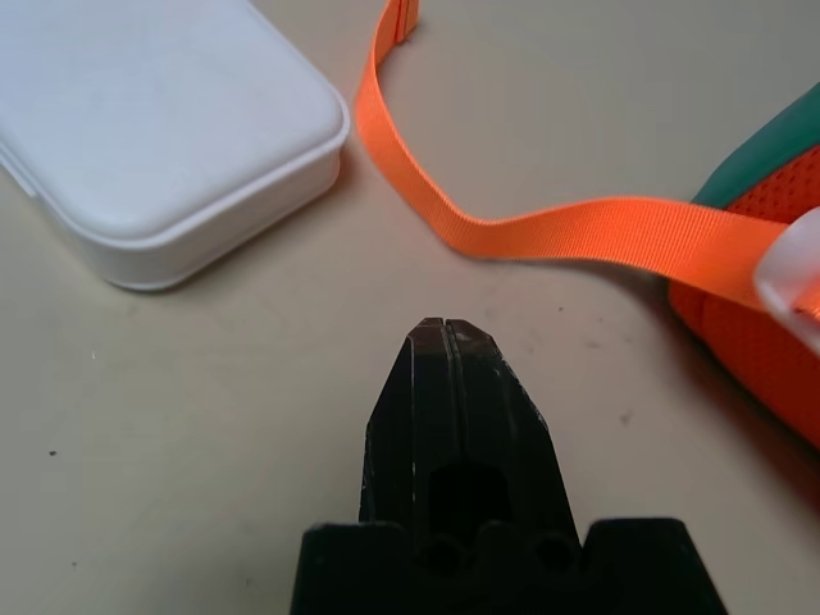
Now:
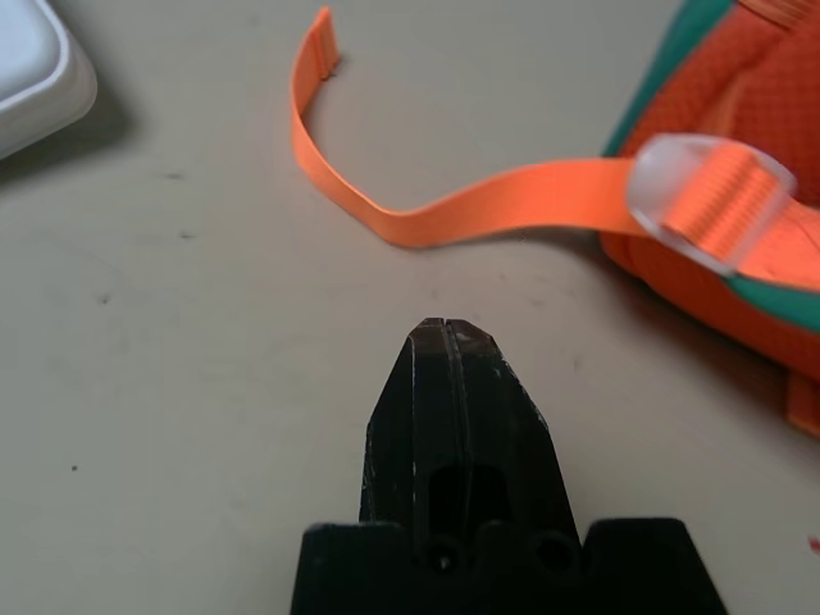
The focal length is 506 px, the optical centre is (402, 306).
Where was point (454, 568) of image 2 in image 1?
on the gripper
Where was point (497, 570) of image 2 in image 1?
on the gripper
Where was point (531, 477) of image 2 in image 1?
on the gripper
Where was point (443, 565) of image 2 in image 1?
on the gripper
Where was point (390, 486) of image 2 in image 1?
on the gripper
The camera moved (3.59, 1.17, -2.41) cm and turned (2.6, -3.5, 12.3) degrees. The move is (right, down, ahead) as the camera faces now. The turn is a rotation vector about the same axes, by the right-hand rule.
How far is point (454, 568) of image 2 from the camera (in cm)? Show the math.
Match in image 1: it moves with the camera, so can't triangulate
Estimated depth ≈ 6.5 cm
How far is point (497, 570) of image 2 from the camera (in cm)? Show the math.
Match in image 1: it moves with the camera, so can't triangulate
Estimated depth ≈ 6.2 cm
